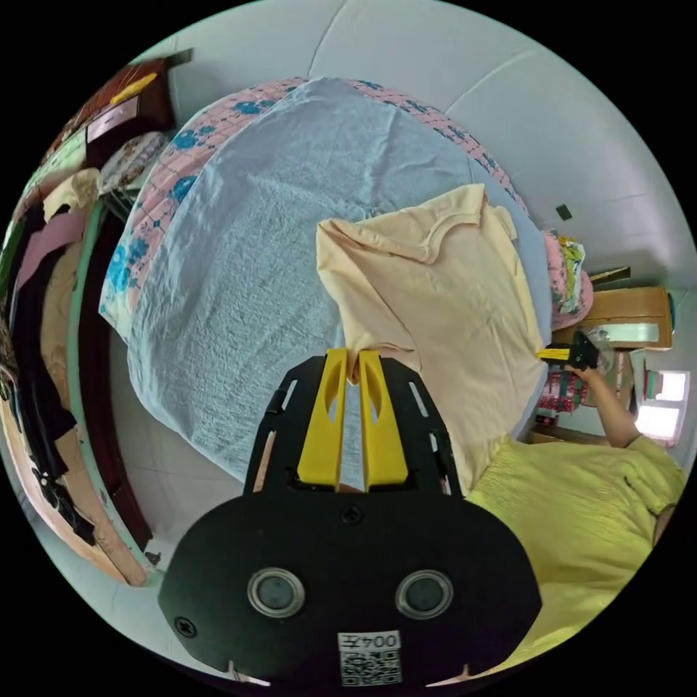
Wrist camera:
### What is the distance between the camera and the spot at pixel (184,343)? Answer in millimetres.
265mm

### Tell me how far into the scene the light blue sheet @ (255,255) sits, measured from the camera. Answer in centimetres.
30.7cm

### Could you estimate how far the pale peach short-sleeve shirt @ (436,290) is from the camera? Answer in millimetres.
429mm

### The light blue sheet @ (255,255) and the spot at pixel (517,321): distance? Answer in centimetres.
78.9cm

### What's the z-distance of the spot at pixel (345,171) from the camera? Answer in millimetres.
357mm

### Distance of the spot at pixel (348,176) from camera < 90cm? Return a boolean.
True

